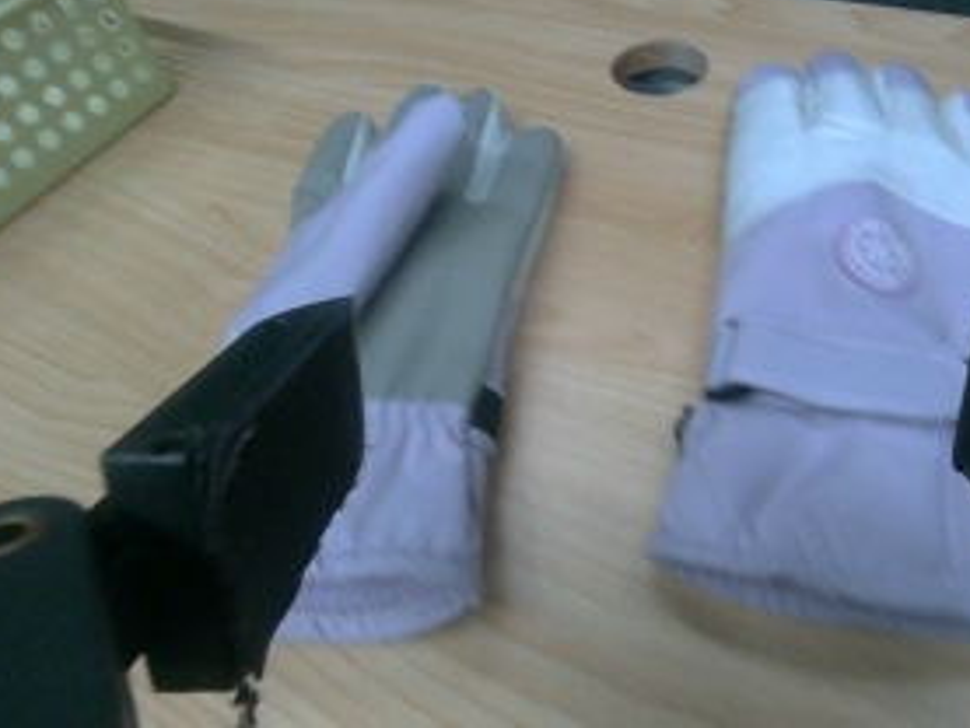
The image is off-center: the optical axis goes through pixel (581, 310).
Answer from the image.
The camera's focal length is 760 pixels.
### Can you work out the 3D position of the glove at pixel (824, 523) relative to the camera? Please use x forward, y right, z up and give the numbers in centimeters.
(19.8, 6.3, -5.6)

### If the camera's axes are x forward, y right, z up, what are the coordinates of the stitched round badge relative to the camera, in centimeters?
(24.7, 9.6, 1.8)

